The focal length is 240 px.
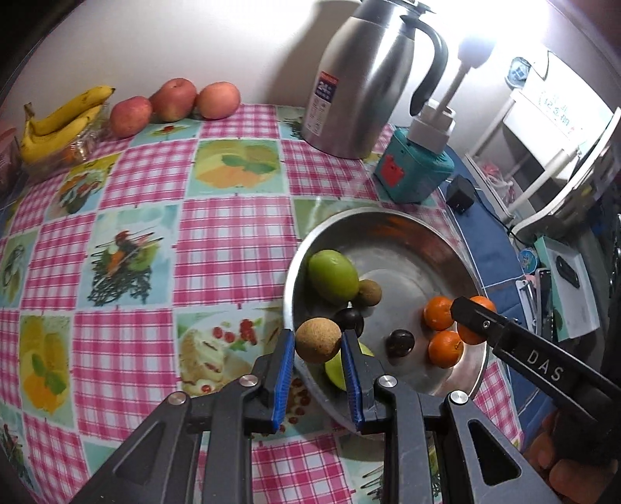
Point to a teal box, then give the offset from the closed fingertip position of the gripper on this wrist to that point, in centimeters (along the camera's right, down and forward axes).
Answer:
(413, 169), offset (12.3, -16.3, 12.5)

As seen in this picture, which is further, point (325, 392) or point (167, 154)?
point (167, 154)

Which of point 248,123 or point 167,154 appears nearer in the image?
point 167,154

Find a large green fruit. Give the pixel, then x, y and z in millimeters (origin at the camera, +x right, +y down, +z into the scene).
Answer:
(334, 275), at (16, 2, 195)

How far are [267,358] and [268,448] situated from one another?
0.125 meters

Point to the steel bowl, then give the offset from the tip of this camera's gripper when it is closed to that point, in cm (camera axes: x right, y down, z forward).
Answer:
(408,229), offset (11.0, -8.6, 13.0)

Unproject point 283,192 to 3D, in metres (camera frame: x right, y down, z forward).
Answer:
(-0.036, -0.095, 0.268)

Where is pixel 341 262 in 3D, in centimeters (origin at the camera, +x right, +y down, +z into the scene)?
(2.3, -0.9, 19.8)

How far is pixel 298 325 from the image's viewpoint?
184 millimetres

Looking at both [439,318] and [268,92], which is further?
[268,92]

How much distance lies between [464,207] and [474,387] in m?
0.291

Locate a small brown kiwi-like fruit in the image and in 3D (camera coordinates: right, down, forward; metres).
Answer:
[369,293], at (0.050, 0.019, 0.212)

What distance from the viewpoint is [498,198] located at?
44.5 centimetres

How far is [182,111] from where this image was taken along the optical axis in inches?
10.92

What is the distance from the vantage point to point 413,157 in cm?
24.7

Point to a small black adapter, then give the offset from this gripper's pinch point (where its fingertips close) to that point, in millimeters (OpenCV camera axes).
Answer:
[460,194], offset (242, -165, 195)

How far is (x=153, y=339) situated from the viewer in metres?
0.166

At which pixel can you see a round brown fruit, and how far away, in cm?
(318, 339), 11.9 cm

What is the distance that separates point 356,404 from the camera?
64mm

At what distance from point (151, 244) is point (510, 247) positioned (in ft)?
1.963

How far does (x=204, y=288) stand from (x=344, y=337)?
0.472 feet

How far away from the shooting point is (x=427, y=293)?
0.258 m

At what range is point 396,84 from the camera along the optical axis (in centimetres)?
22.6
